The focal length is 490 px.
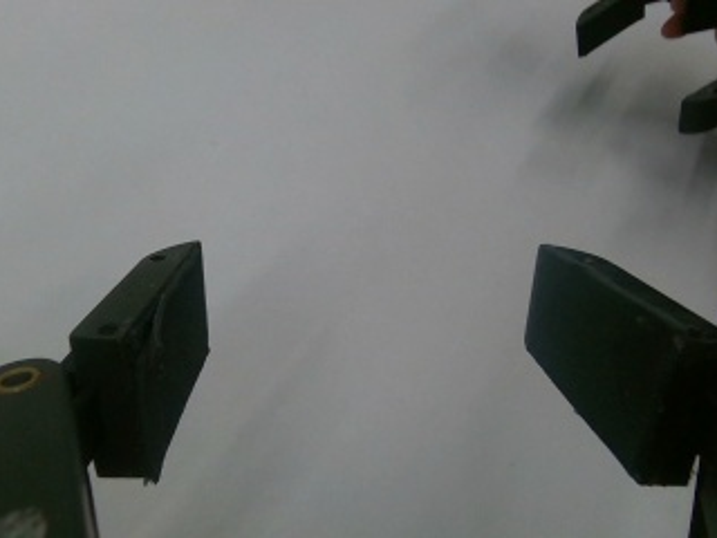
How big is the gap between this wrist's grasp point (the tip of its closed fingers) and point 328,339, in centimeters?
8.0

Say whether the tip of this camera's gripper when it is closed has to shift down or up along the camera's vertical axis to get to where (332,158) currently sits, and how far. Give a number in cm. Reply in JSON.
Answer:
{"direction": "up", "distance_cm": 6.1}

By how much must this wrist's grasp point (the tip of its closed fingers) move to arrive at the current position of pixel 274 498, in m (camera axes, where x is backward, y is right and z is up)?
(-0.042, -0.028, -0.068)

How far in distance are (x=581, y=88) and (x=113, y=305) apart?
34.5 cm

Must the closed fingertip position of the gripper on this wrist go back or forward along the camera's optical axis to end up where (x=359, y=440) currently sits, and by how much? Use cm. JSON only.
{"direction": "forward", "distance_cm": 6.0}

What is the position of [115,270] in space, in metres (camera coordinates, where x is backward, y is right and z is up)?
(-0.178, -0.093, 0.000)

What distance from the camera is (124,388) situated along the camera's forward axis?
6.6 cm

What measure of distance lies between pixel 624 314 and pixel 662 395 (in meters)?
0.013

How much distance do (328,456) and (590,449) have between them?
4.16 inches

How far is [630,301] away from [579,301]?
1.2 centimetres

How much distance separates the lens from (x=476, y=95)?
30.1 cm

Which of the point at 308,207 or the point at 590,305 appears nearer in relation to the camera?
the point at 590,305

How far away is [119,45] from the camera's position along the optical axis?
23.9 cm

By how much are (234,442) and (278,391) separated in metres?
0.024

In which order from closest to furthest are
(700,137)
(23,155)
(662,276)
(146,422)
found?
(146,422)
(23,155)
(662,276)
(700,137)

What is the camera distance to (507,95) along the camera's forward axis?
31.0cm

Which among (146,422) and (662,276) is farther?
(662,276)

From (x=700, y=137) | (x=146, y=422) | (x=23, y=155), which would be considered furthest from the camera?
(x=700, y=137)

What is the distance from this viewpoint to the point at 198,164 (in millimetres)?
214

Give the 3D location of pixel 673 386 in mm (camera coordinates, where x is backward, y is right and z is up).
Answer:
(-74, 45, -17)

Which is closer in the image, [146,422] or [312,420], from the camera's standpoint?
[146,422]

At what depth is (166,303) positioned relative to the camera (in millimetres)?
77

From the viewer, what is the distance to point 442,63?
1.013 ft

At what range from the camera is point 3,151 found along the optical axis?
0.190 metres

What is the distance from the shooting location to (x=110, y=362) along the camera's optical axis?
0.065m

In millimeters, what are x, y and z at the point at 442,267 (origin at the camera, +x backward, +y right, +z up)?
(-224, 37, 1)

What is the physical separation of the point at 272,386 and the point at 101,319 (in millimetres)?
111
